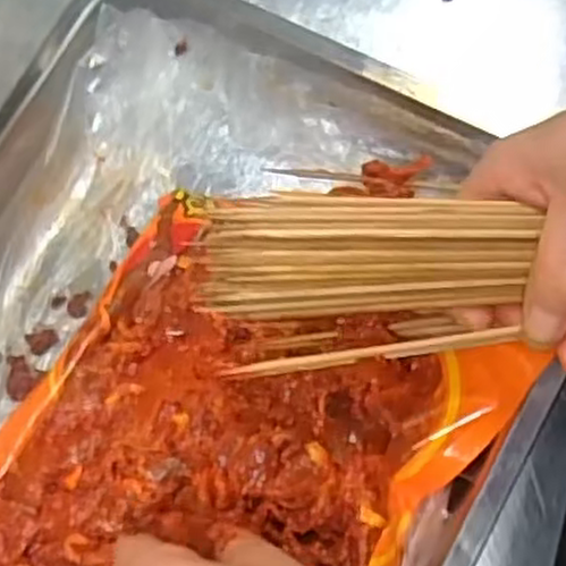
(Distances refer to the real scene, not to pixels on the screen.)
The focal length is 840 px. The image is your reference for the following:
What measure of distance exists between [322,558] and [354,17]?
11.22 inches

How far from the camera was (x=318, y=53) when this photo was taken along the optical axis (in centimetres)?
40.6

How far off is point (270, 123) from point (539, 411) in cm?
19.7

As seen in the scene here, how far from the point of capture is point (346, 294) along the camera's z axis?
0.990ft

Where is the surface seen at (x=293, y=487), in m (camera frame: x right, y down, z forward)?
(0.005, 0.091, 0.371)

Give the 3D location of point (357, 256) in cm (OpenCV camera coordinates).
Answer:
(2.7, -0.9, 29.6)

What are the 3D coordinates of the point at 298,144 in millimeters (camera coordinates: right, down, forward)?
(9, -70, 429)

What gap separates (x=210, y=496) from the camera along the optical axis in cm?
36.6

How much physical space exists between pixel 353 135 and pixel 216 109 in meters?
0.076

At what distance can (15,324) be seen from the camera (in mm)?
427

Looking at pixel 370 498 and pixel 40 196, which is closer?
pixel 370 498

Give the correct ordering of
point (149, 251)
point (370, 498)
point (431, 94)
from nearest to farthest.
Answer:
point (370, 498)
point (149, 251)
point (431, 94)

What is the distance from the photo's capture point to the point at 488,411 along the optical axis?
35.4 cm

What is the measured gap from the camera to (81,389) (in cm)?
39.7

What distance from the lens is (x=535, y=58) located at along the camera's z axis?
0.442 metres

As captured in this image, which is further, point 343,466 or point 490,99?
point 490,99

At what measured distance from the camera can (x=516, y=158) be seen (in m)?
0.304

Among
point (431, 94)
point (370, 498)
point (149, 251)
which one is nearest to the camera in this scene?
point (370, 498)

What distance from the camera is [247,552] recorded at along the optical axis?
1.011ft

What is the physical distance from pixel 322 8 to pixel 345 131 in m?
0.093

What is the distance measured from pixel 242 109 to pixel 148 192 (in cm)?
6.5

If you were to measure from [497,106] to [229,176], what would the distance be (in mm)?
146

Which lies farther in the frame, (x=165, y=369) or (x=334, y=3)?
(x=334, y=3)
